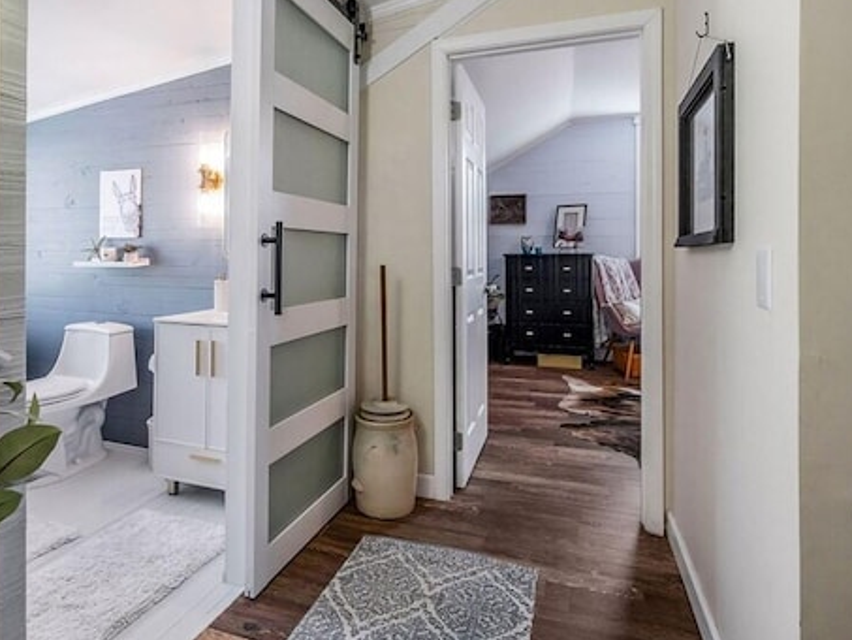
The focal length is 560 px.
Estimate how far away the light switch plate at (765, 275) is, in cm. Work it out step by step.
Opposite edges: (764, 248), (764, 310)
True size ≈ 12.7 cm
Size in the image = 310 − 248 = 62 px
Depth = focal length × true size ÷ size in the image = 560 × 12.7 ÷ 62 = 114.7 cm
